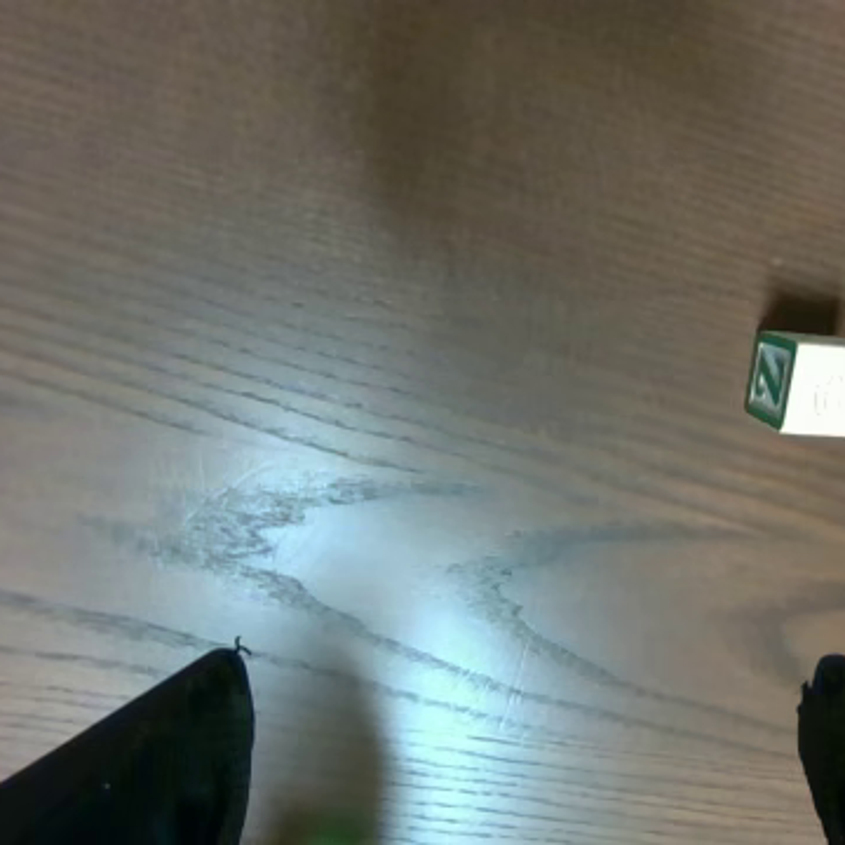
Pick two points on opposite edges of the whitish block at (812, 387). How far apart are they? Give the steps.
Physical span ~ 3.2 cm
Edge pixels: (805, 436), (820, 336)
Apparent span = sqrt((820 - 805)**2 + (436 - 336)**2) = 101 px
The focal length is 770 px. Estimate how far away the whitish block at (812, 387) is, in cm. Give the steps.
Distance from the camera = focal length * physical span / apparent span = 770 * 3.2 / 101 = 24.4 cm
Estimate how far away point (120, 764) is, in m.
0.067
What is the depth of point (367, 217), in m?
0.237
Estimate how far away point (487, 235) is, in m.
0.245
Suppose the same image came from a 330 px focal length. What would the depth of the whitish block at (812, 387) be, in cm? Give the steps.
Distance from the camera = focal length * physical span / apparent span = 330 * 3.2 / 101 = 10.5 cm
